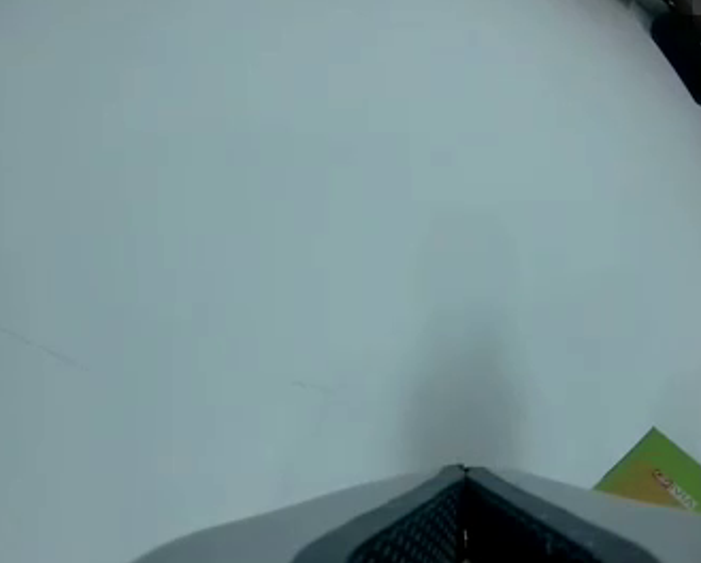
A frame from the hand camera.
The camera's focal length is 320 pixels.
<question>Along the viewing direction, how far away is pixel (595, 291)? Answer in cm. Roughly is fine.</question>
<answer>59 centimetres</answer>
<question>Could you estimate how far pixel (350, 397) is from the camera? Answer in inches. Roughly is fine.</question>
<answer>21 inches</answer>
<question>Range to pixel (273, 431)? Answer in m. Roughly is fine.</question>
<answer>0.51 metres</answer>
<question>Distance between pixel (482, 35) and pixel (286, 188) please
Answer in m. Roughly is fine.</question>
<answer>0.65 metres</answer>
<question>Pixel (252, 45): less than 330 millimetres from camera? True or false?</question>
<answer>false</answer>
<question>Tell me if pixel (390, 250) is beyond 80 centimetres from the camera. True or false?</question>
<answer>false</answer>
